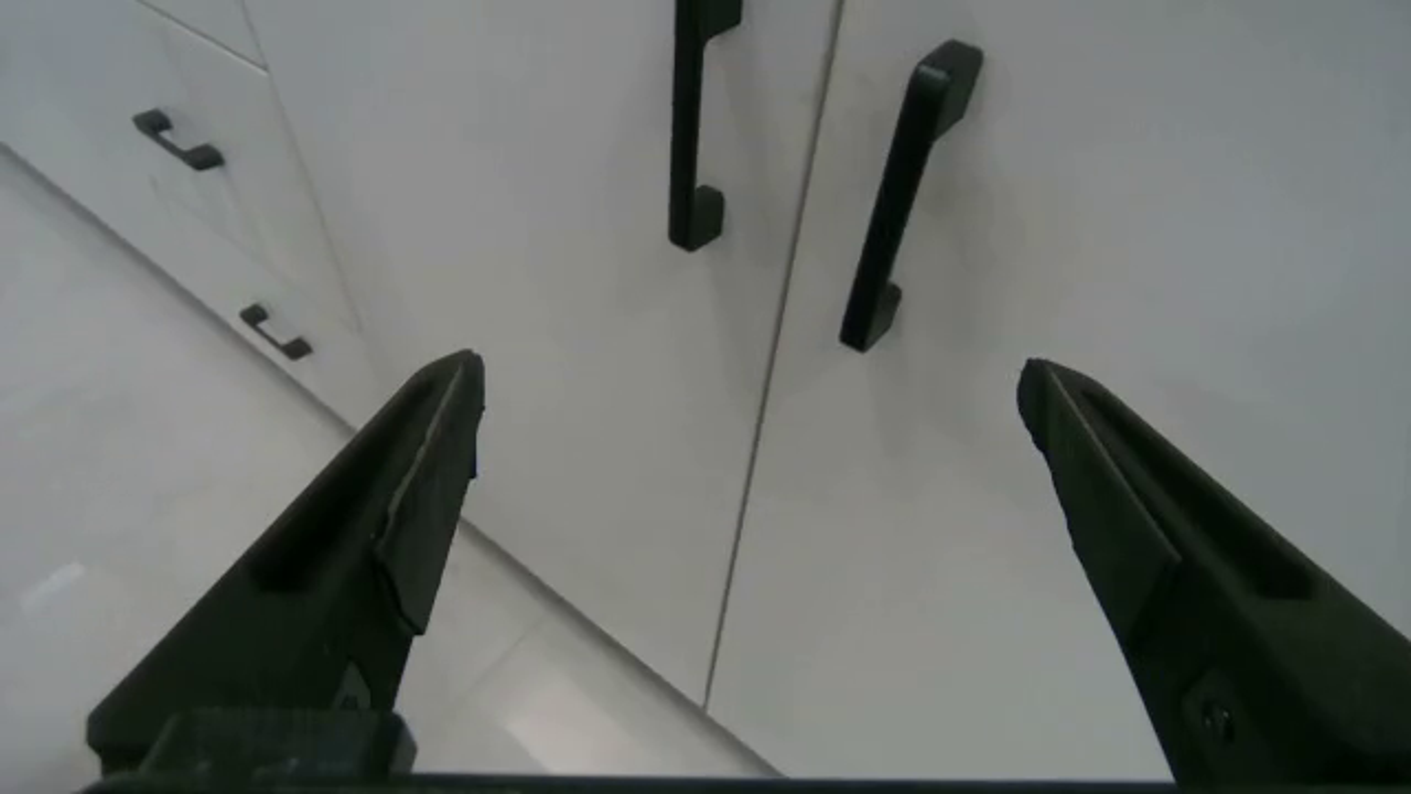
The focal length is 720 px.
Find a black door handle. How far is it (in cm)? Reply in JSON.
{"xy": [949, 69], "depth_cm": 18.0}
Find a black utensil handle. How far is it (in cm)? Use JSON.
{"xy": [203, 157], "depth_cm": 56.0}
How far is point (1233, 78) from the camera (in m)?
0.151
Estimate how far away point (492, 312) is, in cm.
41.2
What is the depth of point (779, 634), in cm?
40.0
